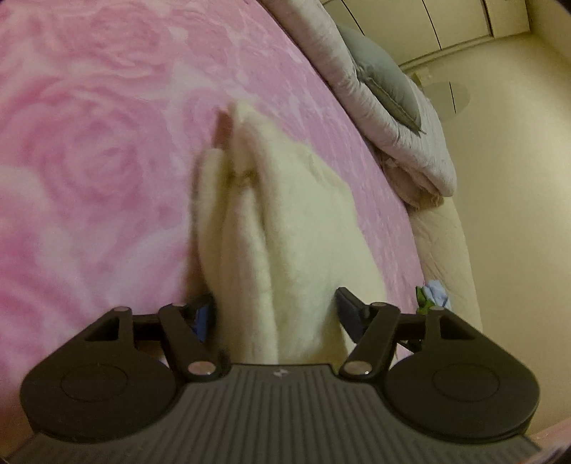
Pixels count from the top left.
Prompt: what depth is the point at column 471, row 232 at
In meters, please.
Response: That's 1.215m.

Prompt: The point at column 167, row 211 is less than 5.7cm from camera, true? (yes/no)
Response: No.

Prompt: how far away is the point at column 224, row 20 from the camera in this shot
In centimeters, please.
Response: Its depth is about 26.9cm.

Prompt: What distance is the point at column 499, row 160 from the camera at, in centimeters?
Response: The camera is 120.5cm from the point at column 499, row 160.

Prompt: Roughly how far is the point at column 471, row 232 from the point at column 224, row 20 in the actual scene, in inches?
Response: roughly 60.2in

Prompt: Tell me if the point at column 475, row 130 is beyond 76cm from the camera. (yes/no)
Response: Yes.

